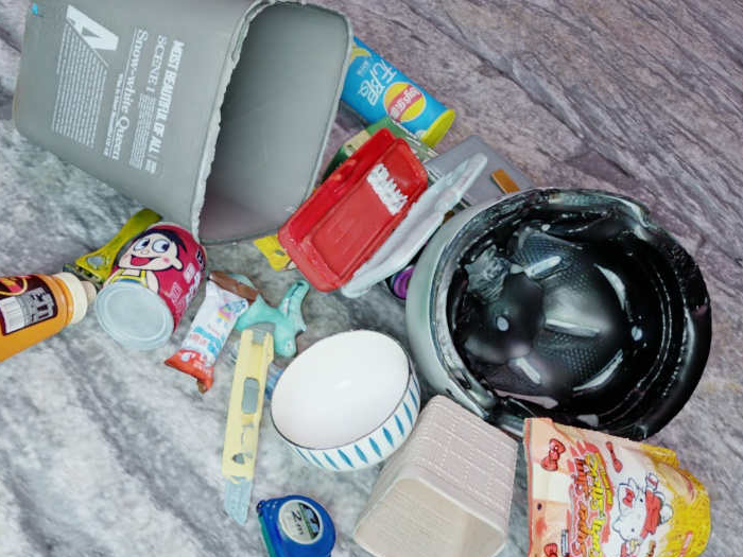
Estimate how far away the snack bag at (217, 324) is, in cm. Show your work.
Edge pixels: (240, 275), (189, 374)
Actual span across the view ≈ 9.0 cm
Apparent span = √((240 - 189)² + (374 - 275)²) = 111 px
Focal length ≈ 970 px
Distance from the camera = focal length · actual span / apparent span = 970 · 9.0 / 111 = 78.6 cm
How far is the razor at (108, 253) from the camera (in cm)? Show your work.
Edge pixels: (78, 276), (160, 216)
Actual span across the view ≈ 8.7 cm
Apparent span = √((160 - 78)² + (276 - 216)²) = 102 px
Distance from the camera = focal length · actual span / apparent span = 970 · 8.7 / 102 = 82.7 cm
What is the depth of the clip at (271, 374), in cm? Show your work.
Edge pixels: (230, 354), (278, 379)
Actual span across the view ≈ 4.5 cm
Apparent span = √((278 - 230)² + (379 - 354)²) = 54 px
Distance from the camera = focal length · actual span / apparent span = 970 · 4.5 / 54 = 80.8 cm
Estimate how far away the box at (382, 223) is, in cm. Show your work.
Edge pixels: (345, 296), (485, 156)
Actual span across the view ≈ 17.6 cm
Apparent span = √((485 - 345)² + (296 - 156)²) = 198 px
Distance from the camera = focal length · actual span / apparent span = 970 · 17.6 / 198 = 86.2 cm
